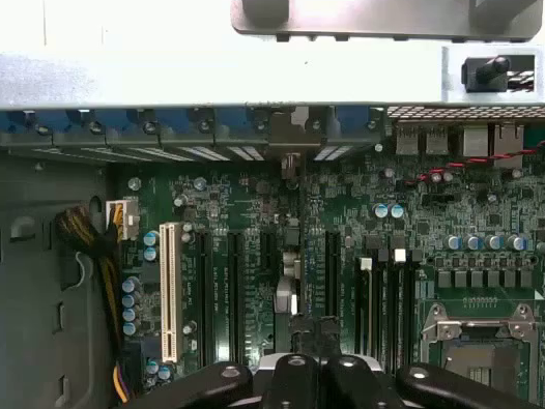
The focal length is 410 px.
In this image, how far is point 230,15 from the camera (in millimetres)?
269

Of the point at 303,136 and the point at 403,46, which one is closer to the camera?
the point at 403,46

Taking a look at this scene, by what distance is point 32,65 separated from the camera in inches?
4.35

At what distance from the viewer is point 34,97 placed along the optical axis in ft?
0.367

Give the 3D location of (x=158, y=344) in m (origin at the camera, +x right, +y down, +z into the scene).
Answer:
(-0.073, 0.089, 0.262)

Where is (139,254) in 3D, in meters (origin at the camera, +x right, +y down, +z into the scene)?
(-0.085, 0.032, 0.263)

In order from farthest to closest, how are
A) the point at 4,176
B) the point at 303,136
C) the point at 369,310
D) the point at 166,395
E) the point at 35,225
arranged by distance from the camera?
the point at 369,310, the point at 35,225, the point at 4,176, the point at 303,136, the point at 166,395

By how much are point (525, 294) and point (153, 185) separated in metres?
0.248

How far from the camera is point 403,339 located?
25.7 centimetres

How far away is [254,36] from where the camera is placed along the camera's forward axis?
273 millimetres

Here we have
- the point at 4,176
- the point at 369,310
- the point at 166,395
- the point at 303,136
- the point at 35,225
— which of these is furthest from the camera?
the point at 369,310

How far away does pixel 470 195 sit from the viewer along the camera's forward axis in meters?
0.253

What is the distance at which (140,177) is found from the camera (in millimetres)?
261

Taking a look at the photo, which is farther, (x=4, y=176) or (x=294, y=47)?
(x=4, y=176)

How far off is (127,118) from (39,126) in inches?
1.51

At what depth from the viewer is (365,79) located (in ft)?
0.354

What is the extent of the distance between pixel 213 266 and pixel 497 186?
187mm

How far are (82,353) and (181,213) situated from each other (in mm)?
97

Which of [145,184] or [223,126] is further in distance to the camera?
[145,184]

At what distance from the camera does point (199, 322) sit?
0.260 m

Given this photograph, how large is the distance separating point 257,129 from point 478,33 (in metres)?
0.203

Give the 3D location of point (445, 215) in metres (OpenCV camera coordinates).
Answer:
(0.110, 0.007, 0.254)

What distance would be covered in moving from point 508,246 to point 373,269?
8.9 cm
